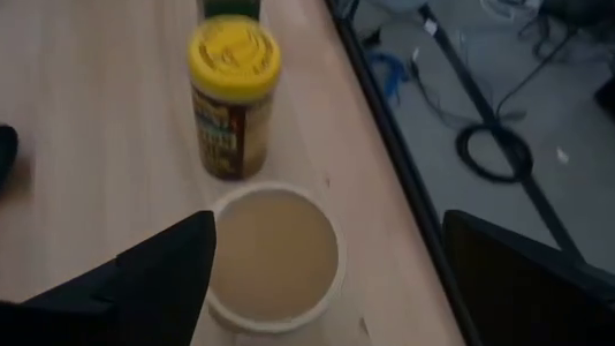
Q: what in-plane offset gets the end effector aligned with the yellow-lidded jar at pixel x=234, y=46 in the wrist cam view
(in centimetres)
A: 4.2 centimetres to the left / 4.4 centimetres up.
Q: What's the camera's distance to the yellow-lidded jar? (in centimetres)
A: 19.6 centimetres.
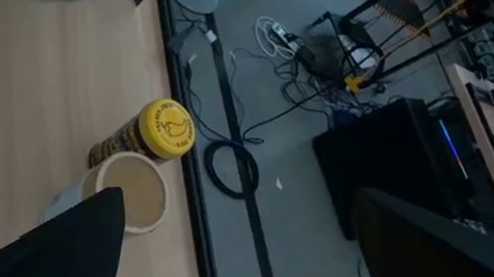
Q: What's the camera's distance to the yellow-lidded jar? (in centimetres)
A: 32.9 centimetres.
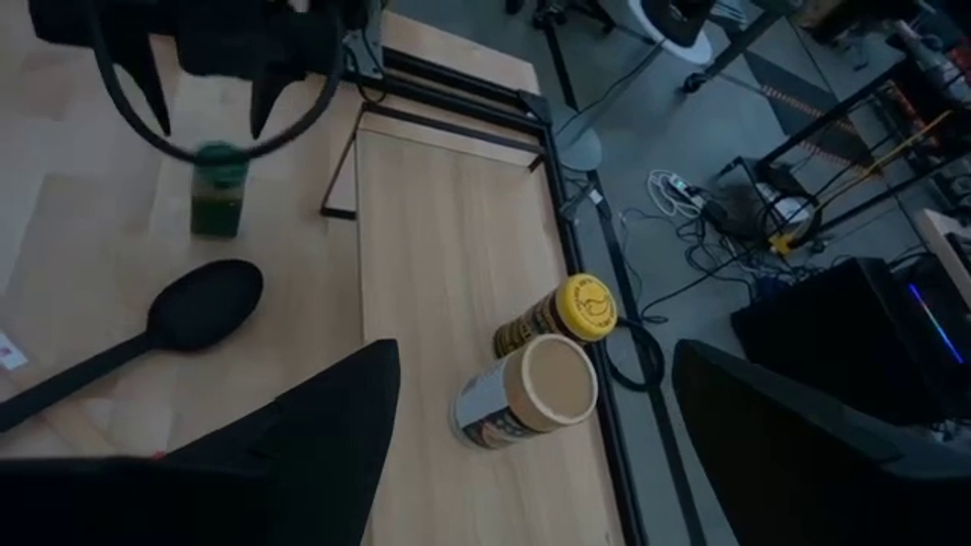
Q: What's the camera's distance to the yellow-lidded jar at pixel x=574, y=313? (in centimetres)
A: 35.3 centimetres.
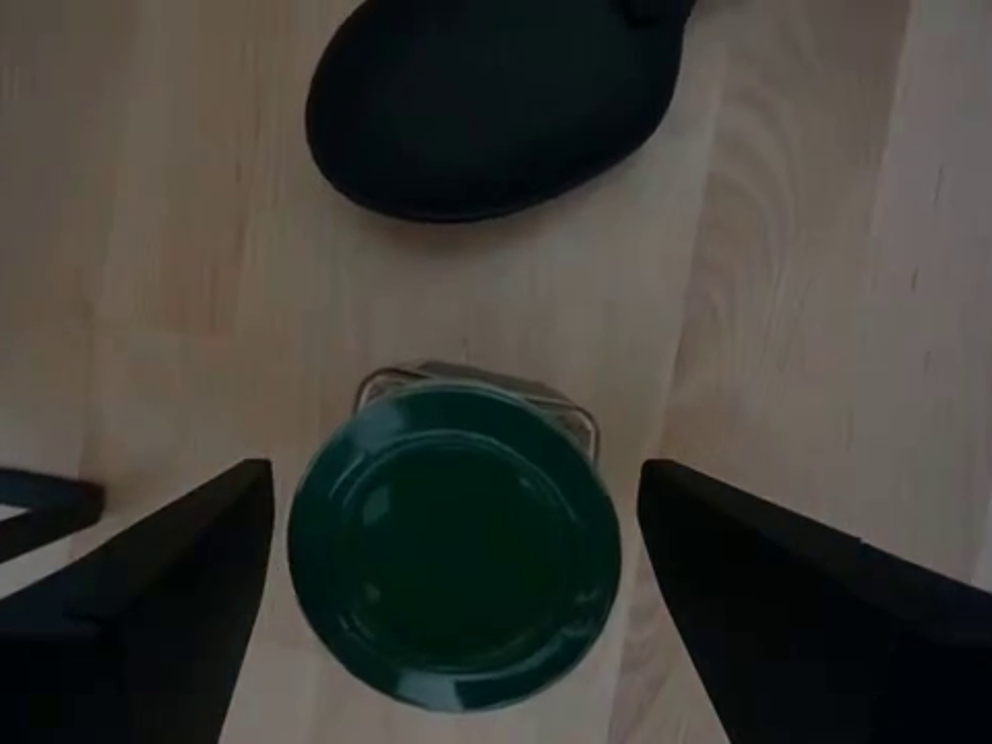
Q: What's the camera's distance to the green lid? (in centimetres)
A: 8.6 centimetres.
